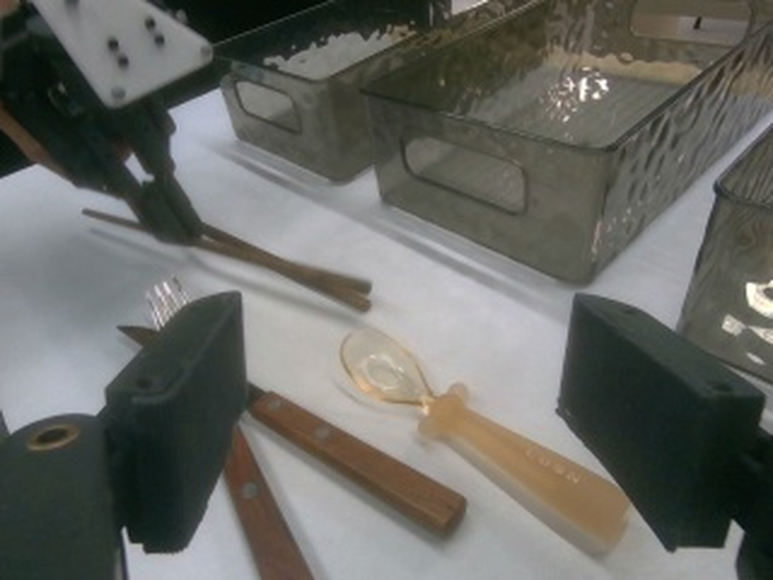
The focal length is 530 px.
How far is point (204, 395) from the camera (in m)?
0.075
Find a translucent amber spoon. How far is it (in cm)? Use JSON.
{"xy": [568, 496], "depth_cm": 17.6}
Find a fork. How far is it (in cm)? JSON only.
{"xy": [281, 554], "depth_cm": 17.6}
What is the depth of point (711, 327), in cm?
20.9
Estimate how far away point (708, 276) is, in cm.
19.9
